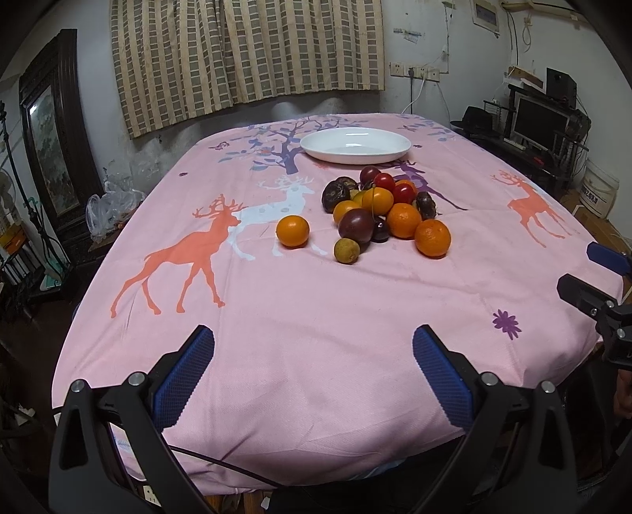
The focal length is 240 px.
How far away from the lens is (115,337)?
0.654ft

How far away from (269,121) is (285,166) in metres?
0.885

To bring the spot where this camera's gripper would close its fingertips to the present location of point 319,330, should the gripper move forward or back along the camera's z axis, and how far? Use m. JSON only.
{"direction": "forward", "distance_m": 0.069}

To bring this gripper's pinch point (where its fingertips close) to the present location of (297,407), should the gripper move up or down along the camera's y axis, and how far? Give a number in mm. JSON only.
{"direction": "down", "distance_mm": 67}

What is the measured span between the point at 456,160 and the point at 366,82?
84.2cm

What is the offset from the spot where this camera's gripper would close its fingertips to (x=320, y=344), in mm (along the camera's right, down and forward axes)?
(6, 33, 57)

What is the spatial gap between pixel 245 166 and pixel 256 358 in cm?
44.7

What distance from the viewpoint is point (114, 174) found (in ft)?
3.519

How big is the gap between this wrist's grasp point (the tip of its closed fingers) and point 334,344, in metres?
0.067

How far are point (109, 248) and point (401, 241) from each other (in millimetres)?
1294

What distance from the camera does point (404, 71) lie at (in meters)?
1.017

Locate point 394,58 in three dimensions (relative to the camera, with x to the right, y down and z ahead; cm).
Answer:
(46.1, -113.7, 96.4)

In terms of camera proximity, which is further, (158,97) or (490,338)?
(158,97)

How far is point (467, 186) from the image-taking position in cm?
37.9

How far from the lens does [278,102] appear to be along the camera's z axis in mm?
1093

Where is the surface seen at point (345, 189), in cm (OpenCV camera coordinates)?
(4.5, -9.8, 33.0)

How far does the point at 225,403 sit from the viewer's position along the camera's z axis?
0.495 ft

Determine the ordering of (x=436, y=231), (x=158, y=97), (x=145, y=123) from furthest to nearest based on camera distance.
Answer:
(x=145, y=123) → (x=158, y=97) → (x=436, y=231)

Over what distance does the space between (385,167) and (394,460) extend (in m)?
0.471

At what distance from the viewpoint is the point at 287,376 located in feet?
0.546

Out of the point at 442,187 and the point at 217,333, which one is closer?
the point at 217,333

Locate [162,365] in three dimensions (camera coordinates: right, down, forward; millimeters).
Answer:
(-56, 39, 71)

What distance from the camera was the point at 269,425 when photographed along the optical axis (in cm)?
13.6

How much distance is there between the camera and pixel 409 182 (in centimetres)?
32.0

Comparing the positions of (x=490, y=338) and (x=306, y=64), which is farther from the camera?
(x=306, y=64)

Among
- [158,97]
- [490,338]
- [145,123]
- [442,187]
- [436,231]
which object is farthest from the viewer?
[145,123]

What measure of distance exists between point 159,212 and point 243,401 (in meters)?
0.393
